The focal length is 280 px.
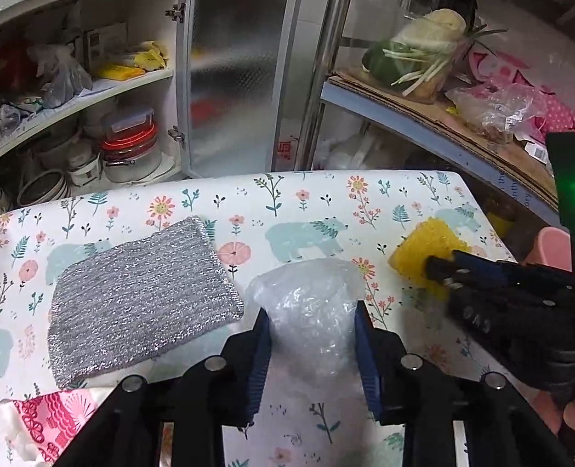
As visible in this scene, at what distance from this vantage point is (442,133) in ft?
1.206

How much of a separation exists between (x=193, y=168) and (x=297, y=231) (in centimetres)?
80.4

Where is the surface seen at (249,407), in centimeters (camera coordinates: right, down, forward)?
(-1.1, 4.7, 6.6)

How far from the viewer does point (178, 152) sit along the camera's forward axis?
2.904 ft

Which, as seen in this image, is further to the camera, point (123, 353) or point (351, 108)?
point (351, 108)

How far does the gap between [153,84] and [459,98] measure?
0.878 meters

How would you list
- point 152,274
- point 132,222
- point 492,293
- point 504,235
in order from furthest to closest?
point 504,235
point 132,222
point 152,274
point 492,293

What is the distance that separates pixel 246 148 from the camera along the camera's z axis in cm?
69.0

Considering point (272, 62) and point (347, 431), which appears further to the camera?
point (272, 62)

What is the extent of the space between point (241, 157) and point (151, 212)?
0.548 m

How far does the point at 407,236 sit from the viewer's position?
0.229 metres

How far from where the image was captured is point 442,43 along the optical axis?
33.5cm

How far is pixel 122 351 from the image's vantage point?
0.127 m

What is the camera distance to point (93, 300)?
140 millimetres

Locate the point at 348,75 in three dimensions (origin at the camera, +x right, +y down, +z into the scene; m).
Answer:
(0.103, -0.284, 0.441)

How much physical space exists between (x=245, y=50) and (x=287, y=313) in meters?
0.608

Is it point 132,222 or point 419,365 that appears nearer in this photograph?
point 419,365

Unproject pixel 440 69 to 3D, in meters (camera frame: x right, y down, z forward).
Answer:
(0.249, -0.282, 0.367)

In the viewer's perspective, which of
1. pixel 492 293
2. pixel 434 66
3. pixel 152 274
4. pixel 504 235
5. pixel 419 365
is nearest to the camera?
pixel 419 365

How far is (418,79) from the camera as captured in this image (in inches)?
15.23

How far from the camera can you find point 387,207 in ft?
0.824

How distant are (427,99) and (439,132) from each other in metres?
0.099

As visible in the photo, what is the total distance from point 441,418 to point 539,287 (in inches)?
6.01
